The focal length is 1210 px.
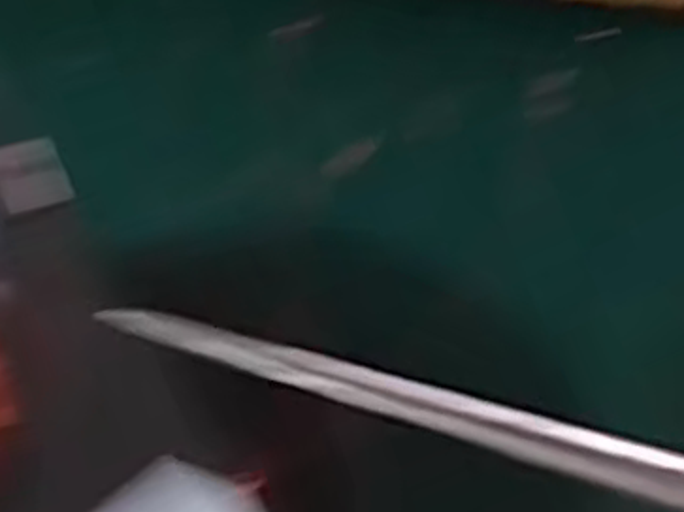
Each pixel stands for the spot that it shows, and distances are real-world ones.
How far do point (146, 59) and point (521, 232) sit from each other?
0.404 ft

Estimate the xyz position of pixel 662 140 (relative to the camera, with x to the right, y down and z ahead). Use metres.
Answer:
(0.094, -0.034, 0.351)

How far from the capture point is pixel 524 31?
14.09 inches

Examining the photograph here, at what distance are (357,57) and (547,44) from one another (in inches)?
2.24

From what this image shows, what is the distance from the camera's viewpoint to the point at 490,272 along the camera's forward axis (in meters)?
0.315

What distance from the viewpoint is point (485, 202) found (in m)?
0.317

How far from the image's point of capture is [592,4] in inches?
14.26

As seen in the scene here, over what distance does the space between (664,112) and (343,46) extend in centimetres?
9.8

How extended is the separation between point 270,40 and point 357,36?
1.02 inches

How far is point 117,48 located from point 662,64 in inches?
6.39

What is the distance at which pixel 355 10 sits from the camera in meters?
0.367

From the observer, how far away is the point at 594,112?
0.354 meters

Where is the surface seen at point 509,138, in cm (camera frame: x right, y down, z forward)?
(4.4, -3.1, 31.8)

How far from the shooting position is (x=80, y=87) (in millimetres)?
349

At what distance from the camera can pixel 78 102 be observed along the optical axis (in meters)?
0.346

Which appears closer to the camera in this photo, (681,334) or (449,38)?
(681,334)

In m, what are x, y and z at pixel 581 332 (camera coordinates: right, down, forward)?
(0.063, 0.020, 0.317)

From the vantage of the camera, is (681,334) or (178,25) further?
(178,25)

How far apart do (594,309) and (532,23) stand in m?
0.094

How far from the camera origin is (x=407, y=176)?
31.9 cm
